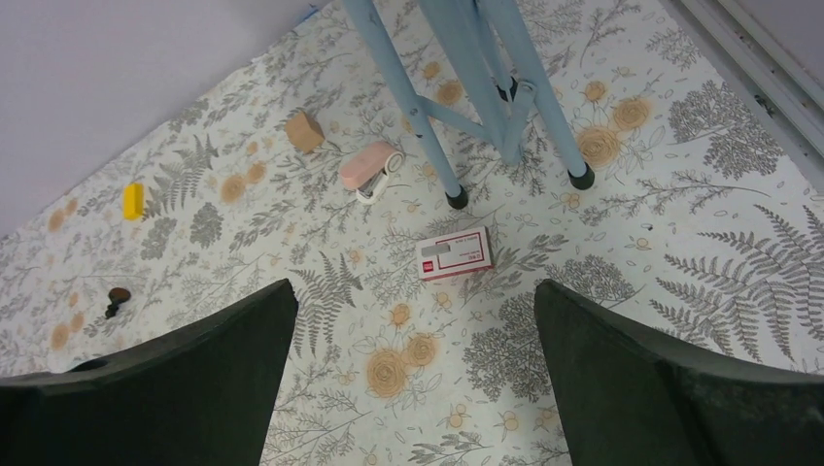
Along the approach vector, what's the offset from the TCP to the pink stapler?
23.4 cm
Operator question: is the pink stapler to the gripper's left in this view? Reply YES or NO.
YES
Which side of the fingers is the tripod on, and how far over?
right by 1.6 cm
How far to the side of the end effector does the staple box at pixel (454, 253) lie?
right by 3.5 cm
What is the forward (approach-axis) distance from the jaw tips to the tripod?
17.0 cm
